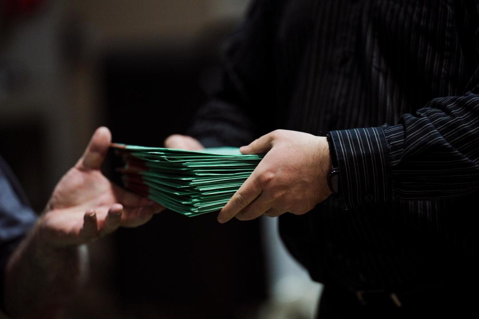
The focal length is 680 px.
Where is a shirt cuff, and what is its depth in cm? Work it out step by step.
Position in the image: (363, 165)
Opposite edges: (356, 128), (368, 202)
Size in pixels = sqrt((368 - 356)**2 + (202 - 128)**2) = 75 px
Actual size ~ 9.5 cm
Depth = focal length * actual size / size in pixels = 680 * 9.5 / 75 = 86.1 cm
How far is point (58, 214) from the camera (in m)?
1.08
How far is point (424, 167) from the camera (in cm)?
85.5
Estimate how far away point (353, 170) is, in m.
0.86
